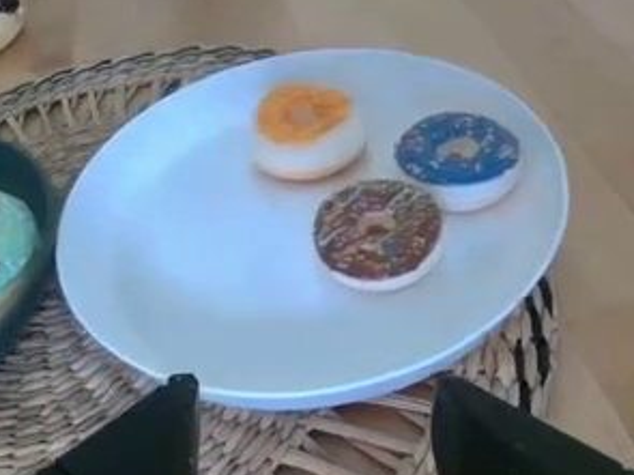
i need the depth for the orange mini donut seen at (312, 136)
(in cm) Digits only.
29.0
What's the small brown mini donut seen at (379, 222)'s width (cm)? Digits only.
4.5
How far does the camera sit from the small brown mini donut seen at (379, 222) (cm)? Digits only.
26.1
